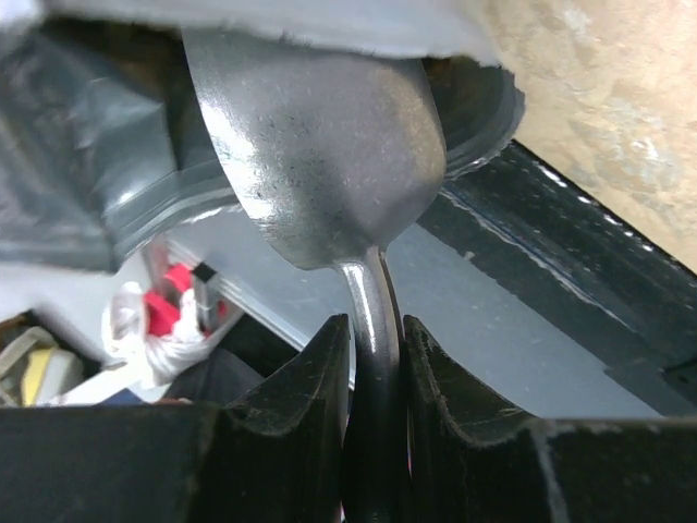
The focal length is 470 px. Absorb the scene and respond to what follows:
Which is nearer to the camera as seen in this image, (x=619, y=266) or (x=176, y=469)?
(x=176, y=469)

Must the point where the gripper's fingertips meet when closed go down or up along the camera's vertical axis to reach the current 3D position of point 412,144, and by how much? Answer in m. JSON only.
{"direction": "up", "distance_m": 0.052}

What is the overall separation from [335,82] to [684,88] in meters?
0.19

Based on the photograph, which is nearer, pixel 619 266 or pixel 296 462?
pixel 296 462

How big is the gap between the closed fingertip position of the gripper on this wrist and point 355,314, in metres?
0.04

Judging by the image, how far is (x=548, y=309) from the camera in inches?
13.79

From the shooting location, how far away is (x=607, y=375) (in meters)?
0.37

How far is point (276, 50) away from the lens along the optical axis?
0.09 metres

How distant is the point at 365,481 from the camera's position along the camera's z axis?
10.1 cm

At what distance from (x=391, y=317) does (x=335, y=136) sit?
4.4 cm

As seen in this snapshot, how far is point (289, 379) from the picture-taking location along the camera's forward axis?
93 mm

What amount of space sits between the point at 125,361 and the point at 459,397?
0.98 meters

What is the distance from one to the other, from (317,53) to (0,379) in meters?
2.64

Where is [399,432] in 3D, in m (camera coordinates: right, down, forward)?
(0.011, 0.038, 0.105)

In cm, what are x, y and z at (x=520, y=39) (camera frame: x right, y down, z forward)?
(8.4, -10.9, 22.6)

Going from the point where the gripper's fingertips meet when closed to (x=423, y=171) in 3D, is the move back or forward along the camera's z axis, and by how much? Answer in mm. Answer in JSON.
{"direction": "back", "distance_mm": 46}

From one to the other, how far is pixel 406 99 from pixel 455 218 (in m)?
0.25

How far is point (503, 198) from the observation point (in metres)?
0.30

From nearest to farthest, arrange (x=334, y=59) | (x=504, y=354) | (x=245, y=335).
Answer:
(x=334, y=59) → (x=504, y=354) → (x=245, y=335)

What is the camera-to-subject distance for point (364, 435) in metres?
0.10

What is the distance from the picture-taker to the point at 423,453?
84 mm

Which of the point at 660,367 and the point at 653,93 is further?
the point at 660,367

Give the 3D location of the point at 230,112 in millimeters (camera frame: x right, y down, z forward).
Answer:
(-21, -27, 88)

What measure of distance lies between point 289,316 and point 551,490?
0.66m

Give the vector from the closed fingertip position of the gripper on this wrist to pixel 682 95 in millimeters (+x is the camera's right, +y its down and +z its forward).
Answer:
(141, -103, 53)

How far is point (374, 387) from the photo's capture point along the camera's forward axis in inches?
4.19

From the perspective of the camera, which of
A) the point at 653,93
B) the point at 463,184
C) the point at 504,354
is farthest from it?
the point at 504,354
